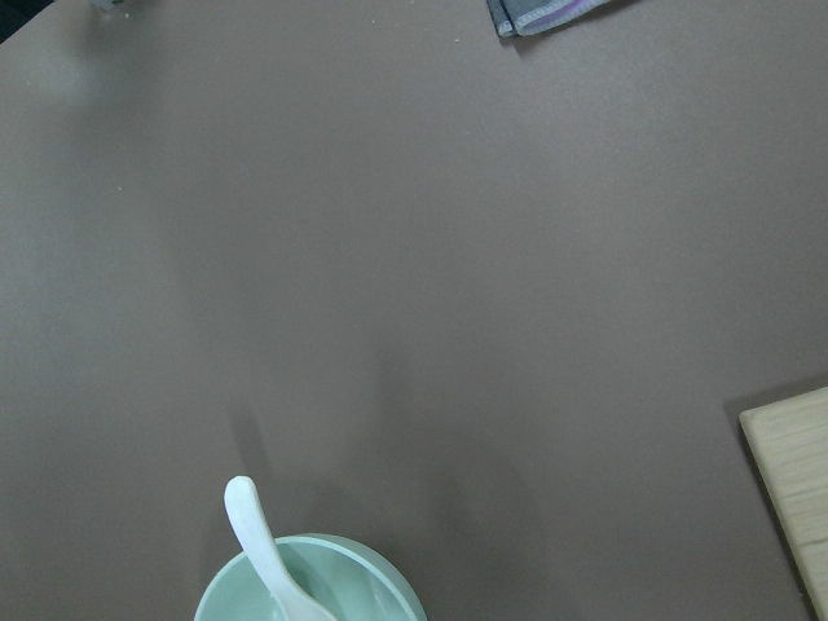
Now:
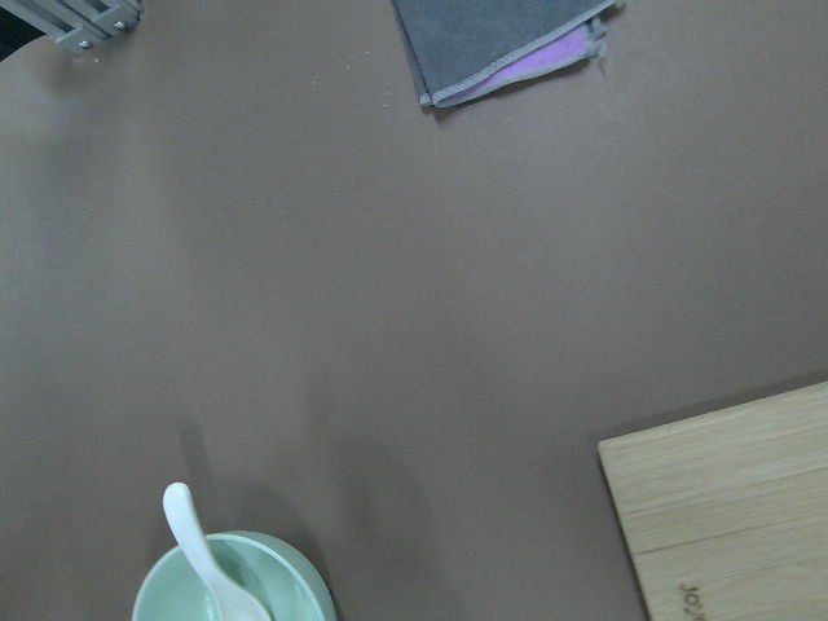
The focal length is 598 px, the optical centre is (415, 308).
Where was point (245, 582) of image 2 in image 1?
[315, 594]
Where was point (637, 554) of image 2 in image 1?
[802, 545]
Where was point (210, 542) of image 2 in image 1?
[278, 546]
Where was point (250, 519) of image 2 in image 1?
[318, 521]
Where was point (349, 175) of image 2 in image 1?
[420, 120]
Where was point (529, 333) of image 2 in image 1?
[645, 288]
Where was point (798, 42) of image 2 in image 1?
out of view
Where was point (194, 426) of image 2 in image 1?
[249, 416]
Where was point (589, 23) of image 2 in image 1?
out of view
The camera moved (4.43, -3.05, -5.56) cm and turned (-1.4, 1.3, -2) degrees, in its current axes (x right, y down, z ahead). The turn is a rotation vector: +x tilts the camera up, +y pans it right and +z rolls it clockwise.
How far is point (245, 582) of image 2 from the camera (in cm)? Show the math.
Same point in image 1: (315, 594)
Lens distortion: small
With the camera's turn undone = (315, 594) rotated by (1.4, -1.3, 2) degrees = (293, 574)
Shift in x = 293 - 245 = 48 px
Pixels from centre = 293 - 415 = -122 px
Depth = (focal length × move right - pixels from centre × move ahead) / shift = (598 × 4.43 - (-122) × (-5.56)) / 48 = (2649.14 - 678.32) / 48 = 1970.82 / 48 = 41.1 cm
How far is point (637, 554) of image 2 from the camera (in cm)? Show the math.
Same point in image 1: (802, 545)
Lens distortion: small
With the camera's turn undone = (802, 545) rotated by (1.4, -1.3, 2) degrees = (771, 538)
Shift in x = 771 - 637 = 134 px
Pixels from centre = 771 - 415 = 356 px
Depth = (focal length × move right - pixels from centre × move ahead) / shift = (598 × 4.43 - 356 × (-5.56)) / 134 = (2649.14 - (-1979.36)) / 134 = 4628.5 / 134 = 34.5 cm
